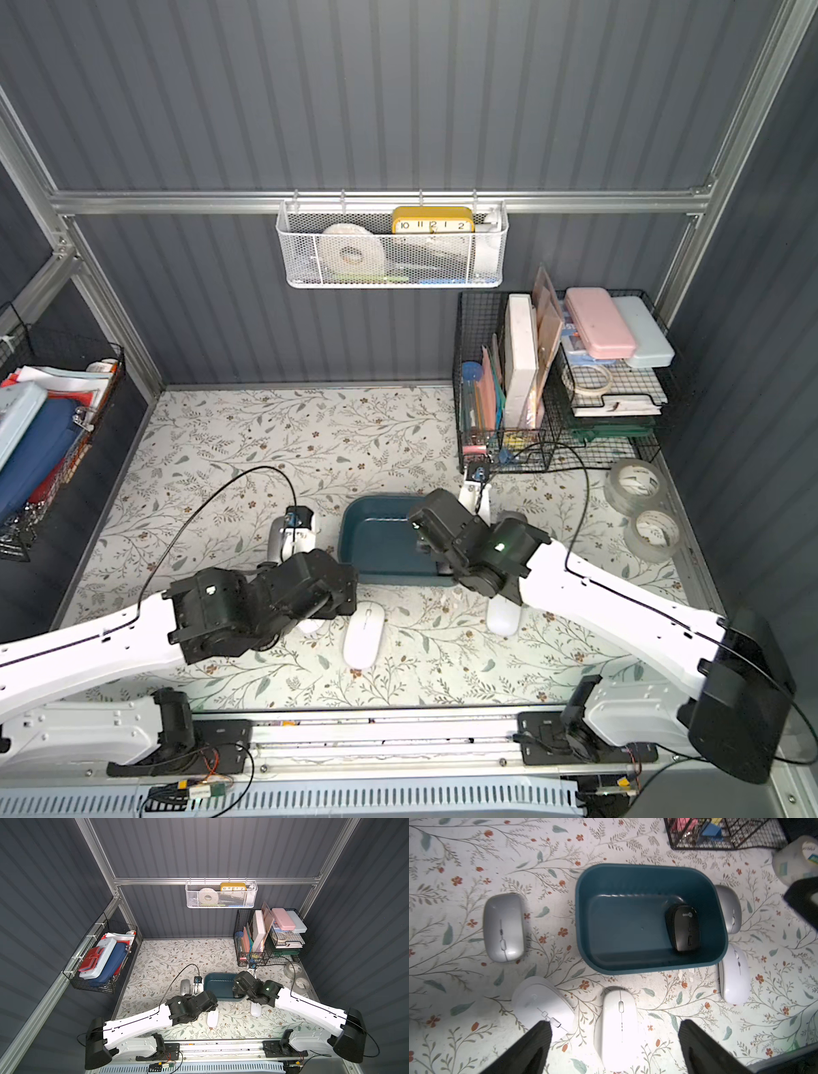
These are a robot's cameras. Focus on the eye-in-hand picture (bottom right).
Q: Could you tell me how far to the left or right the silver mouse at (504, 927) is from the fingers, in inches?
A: Left by 6.6 inches.
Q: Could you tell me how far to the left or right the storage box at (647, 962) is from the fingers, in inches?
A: Right by 2.6 inches.
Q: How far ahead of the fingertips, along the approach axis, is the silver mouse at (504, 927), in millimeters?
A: 146 millimeters.
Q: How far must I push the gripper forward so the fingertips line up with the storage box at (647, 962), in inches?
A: 6.4 inches.
